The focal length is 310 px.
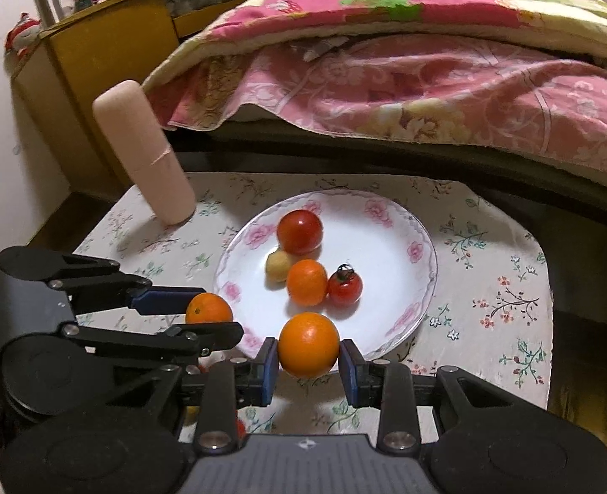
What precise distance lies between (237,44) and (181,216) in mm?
212

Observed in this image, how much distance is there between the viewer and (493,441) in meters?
0.043

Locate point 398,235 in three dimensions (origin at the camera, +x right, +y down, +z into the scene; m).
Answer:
(0.082, -0.010, 0.262)

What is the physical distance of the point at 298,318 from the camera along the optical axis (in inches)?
5.78

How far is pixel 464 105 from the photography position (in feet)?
0.667

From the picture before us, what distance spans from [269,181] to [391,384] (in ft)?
1.010

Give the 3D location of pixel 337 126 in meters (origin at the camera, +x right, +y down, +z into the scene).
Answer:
(0.029, -0.104, 0.257)

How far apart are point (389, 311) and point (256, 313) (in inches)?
4.19

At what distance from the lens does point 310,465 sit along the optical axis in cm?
4.4

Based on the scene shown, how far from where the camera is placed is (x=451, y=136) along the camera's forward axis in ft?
0.736

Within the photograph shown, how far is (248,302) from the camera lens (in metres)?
0.259

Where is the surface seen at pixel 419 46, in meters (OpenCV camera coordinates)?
(0.099, -0.177, 0.221)

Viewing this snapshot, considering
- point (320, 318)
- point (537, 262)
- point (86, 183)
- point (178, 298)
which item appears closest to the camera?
point (320, 318)

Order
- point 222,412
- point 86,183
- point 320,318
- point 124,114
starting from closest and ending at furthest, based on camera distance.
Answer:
point 222,412 < point 320,318 < point 124,114 < point 86,183

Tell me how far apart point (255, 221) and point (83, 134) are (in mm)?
619

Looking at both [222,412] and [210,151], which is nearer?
[222,412]

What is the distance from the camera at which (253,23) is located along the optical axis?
241 mm

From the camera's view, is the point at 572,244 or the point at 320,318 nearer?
the point at 320,318

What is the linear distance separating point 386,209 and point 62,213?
1129mm

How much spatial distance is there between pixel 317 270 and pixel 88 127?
689 mm

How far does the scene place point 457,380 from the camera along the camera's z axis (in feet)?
0.261

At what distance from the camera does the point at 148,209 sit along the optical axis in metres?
0.412

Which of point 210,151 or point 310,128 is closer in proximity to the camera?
point 310,128
